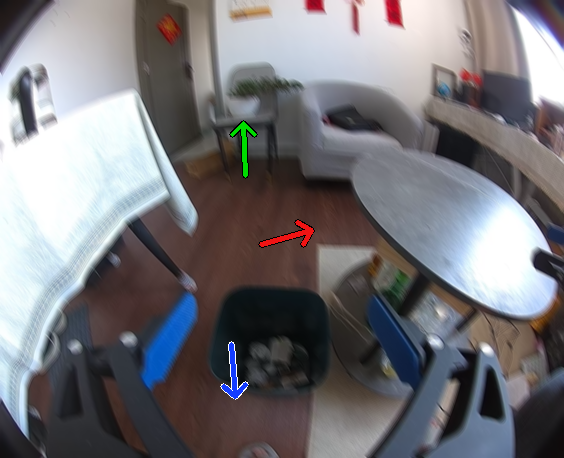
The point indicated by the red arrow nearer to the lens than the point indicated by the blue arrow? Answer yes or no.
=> no
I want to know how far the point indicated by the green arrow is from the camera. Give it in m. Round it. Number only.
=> 1.2
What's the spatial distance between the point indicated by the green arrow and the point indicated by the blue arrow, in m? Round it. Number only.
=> 1.4
